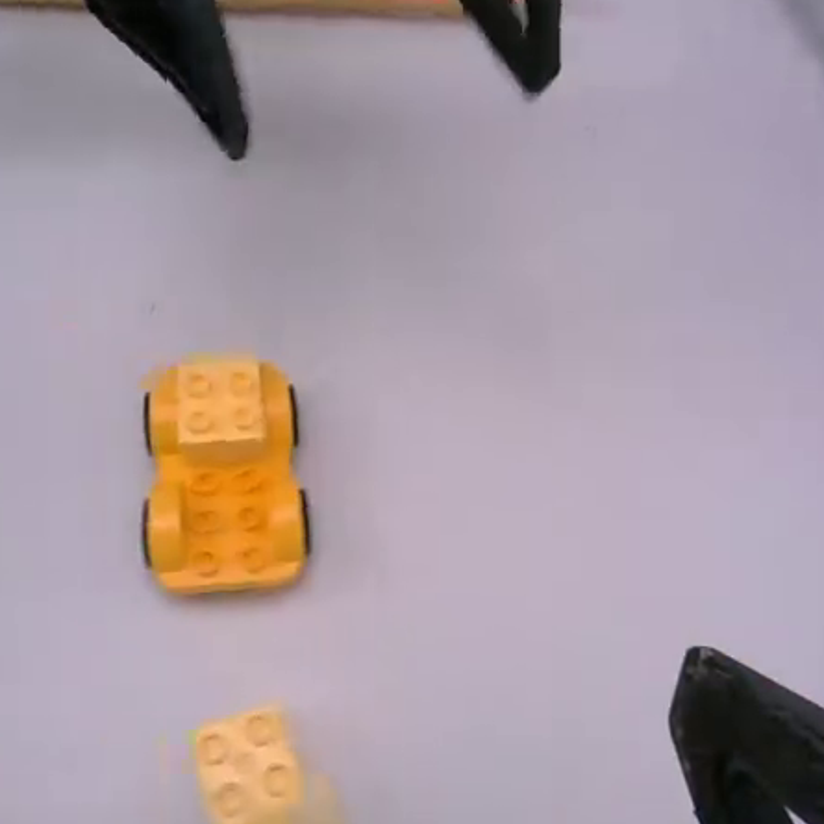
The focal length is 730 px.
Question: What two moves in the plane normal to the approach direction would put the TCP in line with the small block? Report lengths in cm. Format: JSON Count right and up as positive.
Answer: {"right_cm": -2, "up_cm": -13}

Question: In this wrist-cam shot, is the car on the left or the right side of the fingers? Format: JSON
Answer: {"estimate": "left"}

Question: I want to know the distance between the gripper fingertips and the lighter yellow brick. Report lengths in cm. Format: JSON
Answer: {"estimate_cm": 18}

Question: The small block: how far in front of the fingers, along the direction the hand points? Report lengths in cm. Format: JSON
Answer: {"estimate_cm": 9}

